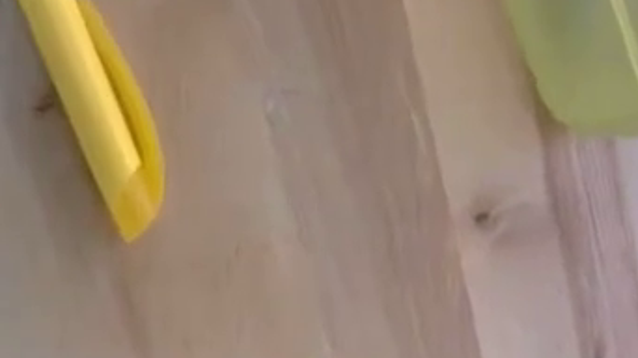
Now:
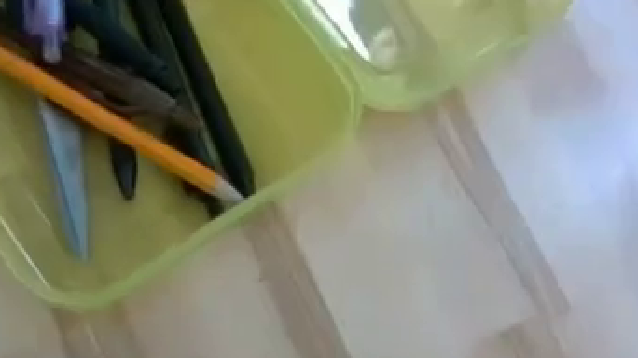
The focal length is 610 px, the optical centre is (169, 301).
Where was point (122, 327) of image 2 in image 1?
[608, 155]
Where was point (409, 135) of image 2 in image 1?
out of view
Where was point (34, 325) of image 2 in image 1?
[518, 147]
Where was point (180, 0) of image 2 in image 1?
out of view
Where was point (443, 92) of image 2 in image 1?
out of view
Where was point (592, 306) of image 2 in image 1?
out of view
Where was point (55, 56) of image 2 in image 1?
out of view
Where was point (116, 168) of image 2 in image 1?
out of view
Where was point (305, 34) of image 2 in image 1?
out of view
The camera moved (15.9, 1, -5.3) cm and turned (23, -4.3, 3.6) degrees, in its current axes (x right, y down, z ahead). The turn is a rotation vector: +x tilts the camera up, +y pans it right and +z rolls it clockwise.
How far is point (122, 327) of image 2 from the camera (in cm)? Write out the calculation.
Match in image 1: (608, 155)
Lens distortion: too large to triangulate
Estimated depth ≈ 22.4 cm
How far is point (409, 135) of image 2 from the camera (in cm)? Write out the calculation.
Match in image 1: out of view, so can't triangulate
Estimated depth ≈ 26.2 cm
